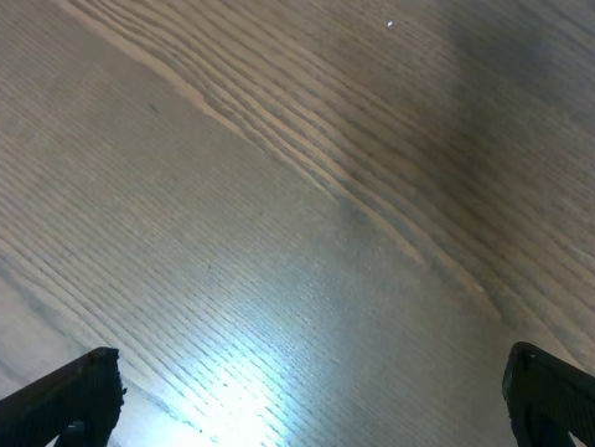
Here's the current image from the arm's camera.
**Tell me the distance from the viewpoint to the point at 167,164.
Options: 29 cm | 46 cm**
29 cm

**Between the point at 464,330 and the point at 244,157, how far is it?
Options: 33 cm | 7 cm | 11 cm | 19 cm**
19 cm

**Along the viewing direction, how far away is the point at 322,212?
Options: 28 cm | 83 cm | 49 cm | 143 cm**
28 cm

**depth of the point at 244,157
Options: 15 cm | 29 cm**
29 cm

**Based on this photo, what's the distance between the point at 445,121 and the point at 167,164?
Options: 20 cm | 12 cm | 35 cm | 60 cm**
20 cm

